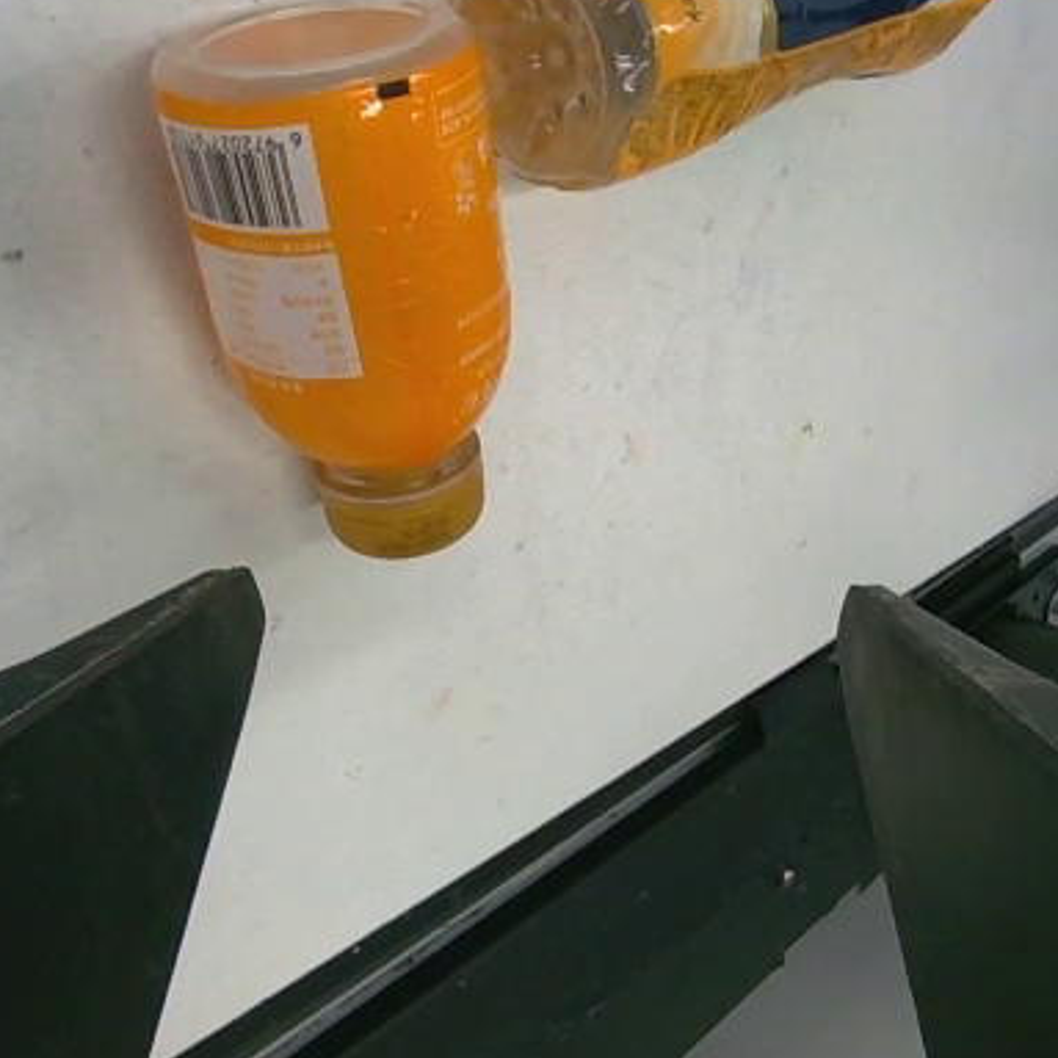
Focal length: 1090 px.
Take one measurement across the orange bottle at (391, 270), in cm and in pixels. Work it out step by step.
Actual span ≈ 5.9 cm
Opposite edges: (212, 313), (500, 244)
Span in the image = √((500 − 212)² + (313 − 244)²) = 296 px
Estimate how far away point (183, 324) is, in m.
0.24
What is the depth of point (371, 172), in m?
0.19
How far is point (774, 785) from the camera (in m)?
0.48
